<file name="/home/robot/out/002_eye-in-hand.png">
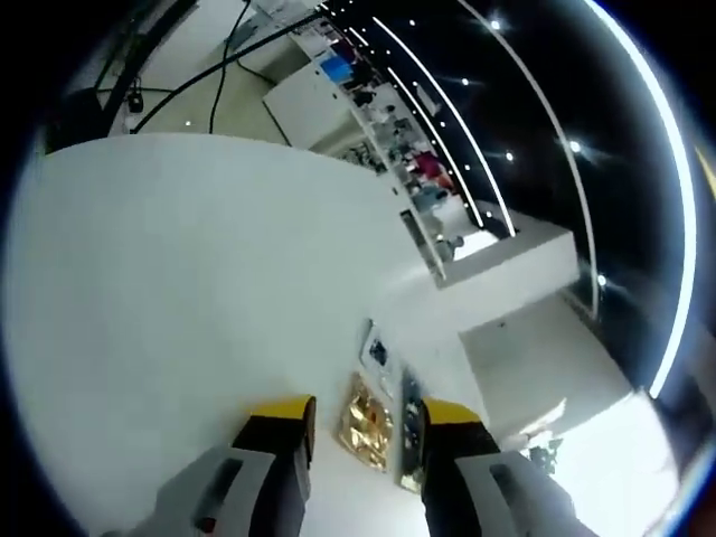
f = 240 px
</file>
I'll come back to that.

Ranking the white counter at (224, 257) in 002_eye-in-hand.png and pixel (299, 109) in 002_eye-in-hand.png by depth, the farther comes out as pixel (299, 109) in 002_eye-in-hand.png.
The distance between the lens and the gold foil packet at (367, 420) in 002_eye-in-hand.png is 16cm.
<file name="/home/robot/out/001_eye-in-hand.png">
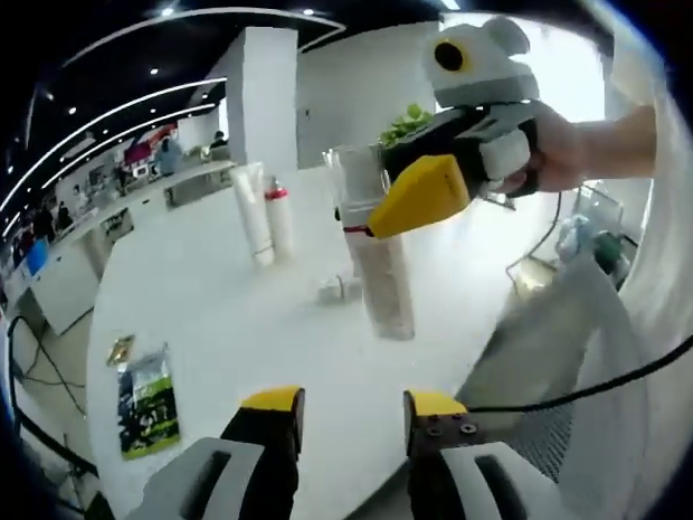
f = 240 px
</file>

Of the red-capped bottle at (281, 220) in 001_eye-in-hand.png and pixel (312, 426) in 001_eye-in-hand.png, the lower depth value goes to pixel (312, 426) in 001_eye-in-hand.png.
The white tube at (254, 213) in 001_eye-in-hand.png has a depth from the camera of 36cm.
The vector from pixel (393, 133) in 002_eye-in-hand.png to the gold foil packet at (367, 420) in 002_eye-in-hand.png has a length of 552cm.
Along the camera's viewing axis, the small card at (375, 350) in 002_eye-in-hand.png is 23cm out.
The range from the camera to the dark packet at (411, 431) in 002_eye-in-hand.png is 21cm.
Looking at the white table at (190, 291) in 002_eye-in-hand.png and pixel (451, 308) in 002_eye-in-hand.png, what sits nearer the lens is the white table at (190, 291) in 002_eye-in-hand.png.
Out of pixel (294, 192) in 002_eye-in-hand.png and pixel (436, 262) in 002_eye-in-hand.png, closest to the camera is pixel (294, 192) in 002_eye-in-hand.png.
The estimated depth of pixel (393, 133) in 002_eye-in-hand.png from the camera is 433cm.
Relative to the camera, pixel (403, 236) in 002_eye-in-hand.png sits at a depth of 73cm.
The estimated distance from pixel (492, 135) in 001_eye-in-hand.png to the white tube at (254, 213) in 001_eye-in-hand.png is 35cm.
